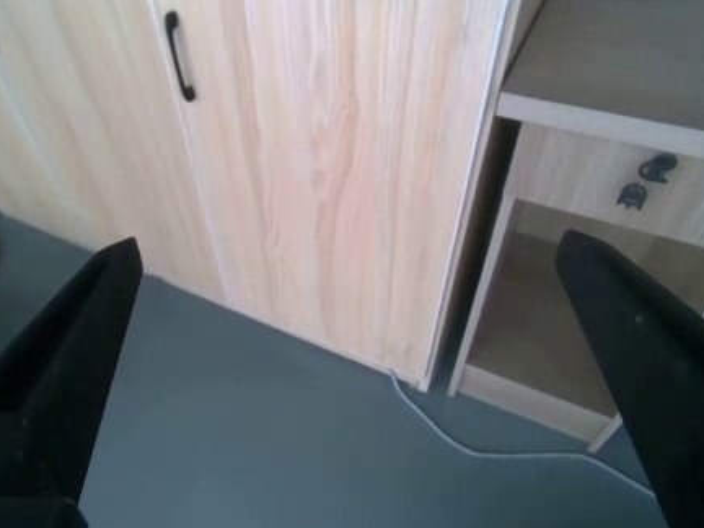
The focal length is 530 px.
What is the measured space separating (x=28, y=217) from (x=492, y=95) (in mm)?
1058

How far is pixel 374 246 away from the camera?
779 millimetres

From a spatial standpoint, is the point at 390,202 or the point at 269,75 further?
the point at 390,202

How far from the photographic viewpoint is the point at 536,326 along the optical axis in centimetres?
102.0

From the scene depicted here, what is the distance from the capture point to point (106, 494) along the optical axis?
0.90m

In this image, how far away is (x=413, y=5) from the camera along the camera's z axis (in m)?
0.53

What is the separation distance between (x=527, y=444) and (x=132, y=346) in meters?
0.78

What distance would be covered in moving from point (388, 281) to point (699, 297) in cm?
40.7

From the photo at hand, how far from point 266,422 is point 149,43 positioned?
0.67 metres

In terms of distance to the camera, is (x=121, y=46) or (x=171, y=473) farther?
(x=171, y=473)

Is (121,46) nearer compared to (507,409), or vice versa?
(121,46)

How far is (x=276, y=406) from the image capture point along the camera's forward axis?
100.3cm

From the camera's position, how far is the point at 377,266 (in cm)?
80.7

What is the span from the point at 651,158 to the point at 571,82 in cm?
10.9

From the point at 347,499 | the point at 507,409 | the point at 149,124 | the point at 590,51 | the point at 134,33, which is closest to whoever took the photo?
the point at 590,51

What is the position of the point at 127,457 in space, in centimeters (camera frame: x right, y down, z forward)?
(-40.5, 35.1, 93.4)

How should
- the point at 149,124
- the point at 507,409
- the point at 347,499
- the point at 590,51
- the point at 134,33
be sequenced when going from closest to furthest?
the point at 590,51 < the point at 134,33 < the point at 149,124 < the point at 347,499 < the point at 507,409

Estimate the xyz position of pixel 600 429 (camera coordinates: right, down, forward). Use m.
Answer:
(0.422, 0.283, 0.953)

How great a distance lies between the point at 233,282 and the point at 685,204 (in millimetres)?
697

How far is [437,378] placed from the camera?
1.05m

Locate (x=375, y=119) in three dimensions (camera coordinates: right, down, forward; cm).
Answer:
(2.8, -16.7, 63.0)

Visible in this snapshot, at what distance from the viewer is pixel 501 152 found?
0.66m

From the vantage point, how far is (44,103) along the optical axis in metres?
0.84
